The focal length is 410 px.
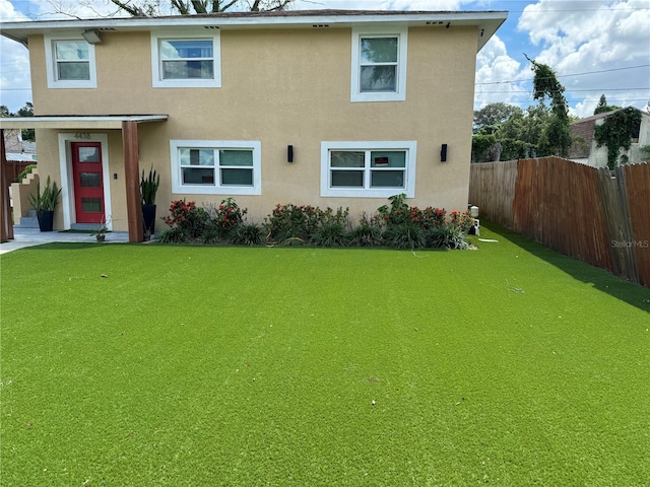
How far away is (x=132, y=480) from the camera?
2.15 meters

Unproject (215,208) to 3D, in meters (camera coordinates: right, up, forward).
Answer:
(-2.76, 0.88, 10.40)

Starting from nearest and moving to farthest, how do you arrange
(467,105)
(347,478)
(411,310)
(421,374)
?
1. (347,478)
2. (421,374)
3. (411,310)
4. (467,105)

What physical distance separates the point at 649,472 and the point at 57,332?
4.77m

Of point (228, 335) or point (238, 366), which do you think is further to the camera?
point (228, 335)

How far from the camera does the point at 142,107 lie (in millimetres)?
10344

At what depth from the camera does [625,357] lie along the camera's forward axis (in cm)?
362

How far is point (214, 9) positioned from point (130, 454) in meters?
22.3

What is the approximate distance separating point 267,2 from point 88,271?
61.1 feet

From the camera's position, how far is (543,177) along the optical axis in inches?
372

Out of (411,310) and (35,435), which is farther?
(411,310)

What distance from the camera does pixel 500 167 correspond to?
13.2 m

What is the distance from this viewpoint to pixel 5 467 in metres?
2.21

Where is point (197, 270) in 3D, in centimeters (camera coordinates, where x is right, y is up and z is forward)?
(-208, -44, 671)

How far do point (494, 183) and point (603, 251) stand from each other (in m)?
7.31

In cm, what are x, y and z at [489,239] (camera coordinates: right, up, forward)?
(403, 9, 1011)

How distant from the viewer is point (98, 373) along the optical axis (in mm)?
3234

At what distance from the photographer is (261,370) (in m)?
3.35

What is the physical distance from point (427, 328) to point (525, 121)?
124 feet

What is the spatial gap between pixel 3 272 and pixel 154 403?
518 cm

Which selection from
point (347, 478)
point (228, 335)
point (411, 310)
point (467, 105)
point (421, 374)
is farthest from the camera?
point (467, 105)

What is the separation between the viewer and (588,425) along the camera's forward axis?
104 inches

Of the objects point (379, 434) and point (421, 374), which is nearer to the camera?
point (379, 434)
